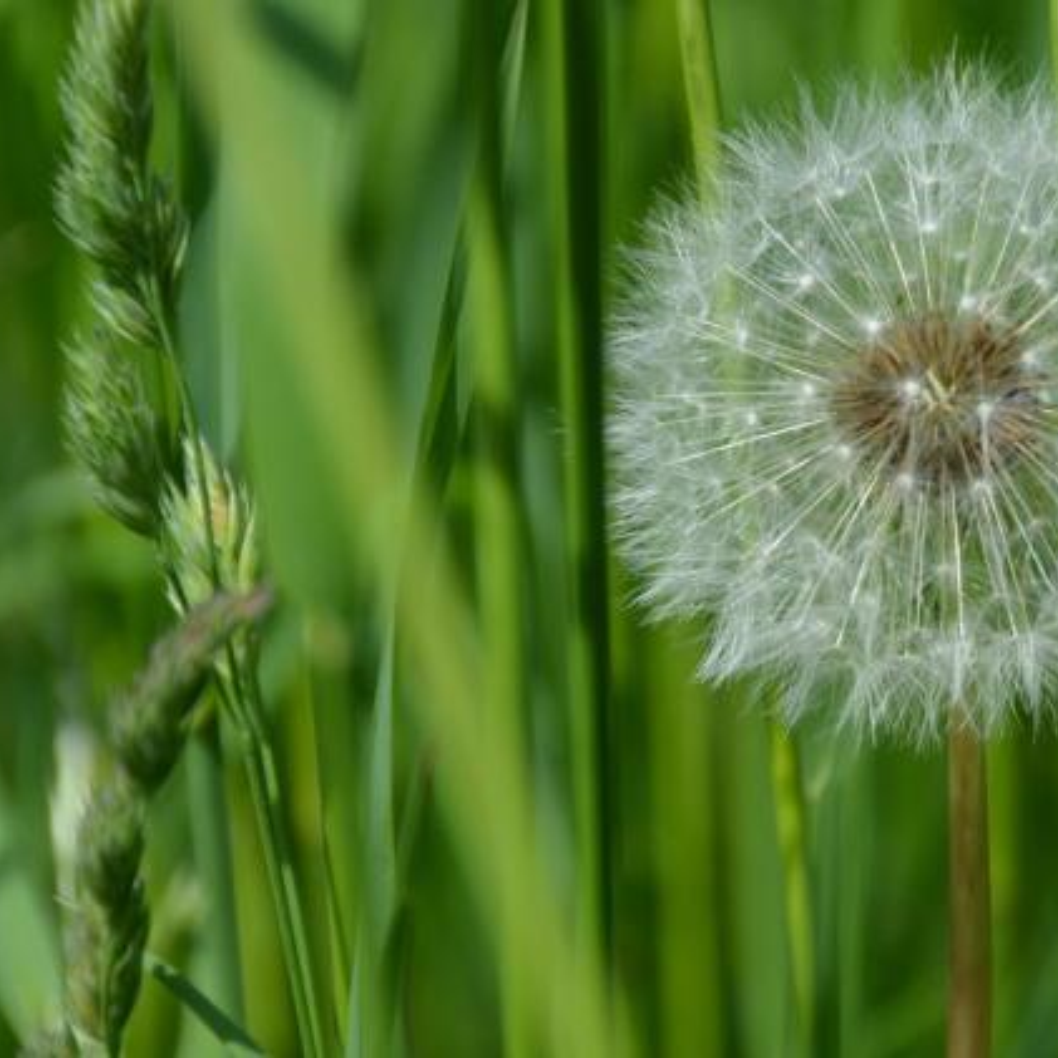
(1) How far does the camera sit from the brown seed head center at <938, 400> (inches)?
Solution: 10.6 inches
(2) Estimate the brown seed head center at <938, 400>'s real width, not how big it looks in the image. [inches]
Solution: 0.6 inches
